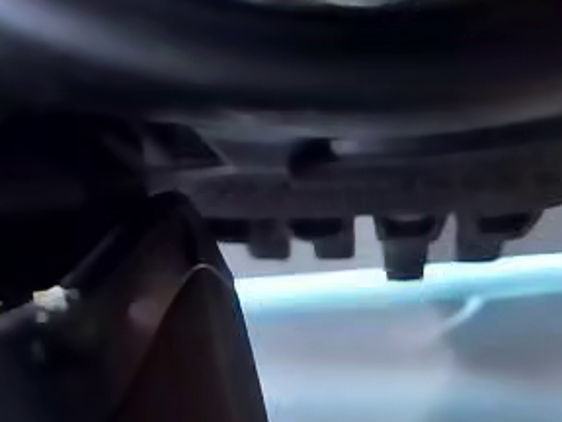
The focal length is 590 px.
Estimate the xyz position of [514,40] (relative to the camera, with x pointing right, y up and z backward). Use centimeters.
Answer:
(2.1, 1.5, -5.4)

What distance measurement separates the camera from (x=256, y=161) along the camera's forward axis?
0.07 m

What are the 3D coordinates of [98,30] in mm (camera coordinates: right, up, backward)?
(-15, 15, -54)

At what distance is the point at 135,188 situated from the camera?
0.07m

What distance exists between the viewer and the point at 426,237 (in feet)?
0.32

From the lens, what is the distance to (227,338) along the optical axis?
73 millimetres

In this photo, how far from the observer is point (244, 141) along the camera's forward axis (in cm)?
6.6

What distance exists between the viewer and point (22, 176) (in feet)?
0.21

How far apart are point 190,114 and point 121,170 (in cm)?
1.2

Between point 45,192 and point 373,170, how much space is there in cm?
3.6

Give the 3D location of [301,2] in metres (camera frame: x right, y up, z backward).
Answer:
(0.002, 0.018, -0.054)

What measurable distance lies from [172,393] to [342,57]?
37 millimetres

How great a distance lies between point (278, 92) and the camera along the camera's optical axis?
5.8 centimetres

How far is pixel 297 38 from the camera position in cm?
5.5

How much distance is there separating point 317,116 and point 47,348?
3.3cm

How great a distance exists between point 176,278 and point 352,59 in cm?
3.0

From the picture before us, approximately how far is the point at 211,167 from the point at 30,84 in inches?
0.77

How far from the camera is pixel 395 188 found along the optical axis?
7.4cm
